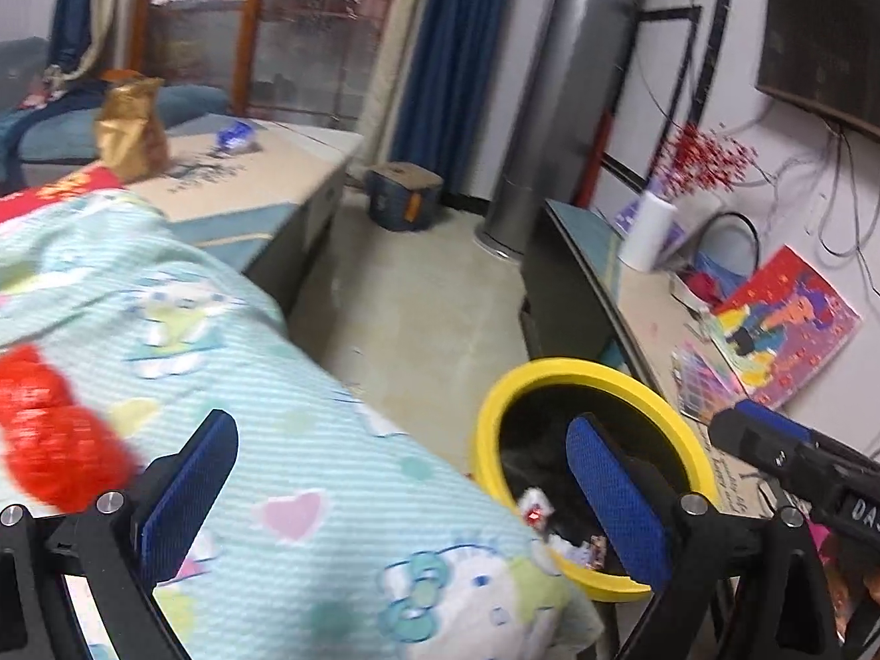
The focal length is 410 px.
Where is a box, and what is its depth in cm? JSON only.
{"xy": [403, 194], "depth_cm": 169.5}
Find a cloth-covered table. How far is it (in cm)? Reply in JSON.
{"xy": [300, 400], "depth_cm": 24.1}
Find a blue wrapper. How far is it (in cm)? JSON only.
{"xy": [237, 134], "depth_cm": 106.4}
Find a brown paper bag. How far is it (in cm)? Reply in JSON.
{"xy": [131, 131], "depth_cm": 72.5}
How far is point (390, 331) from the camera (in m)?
1.240
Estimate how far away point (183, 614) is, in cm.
12.0
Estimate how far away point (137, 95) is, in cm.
69.9
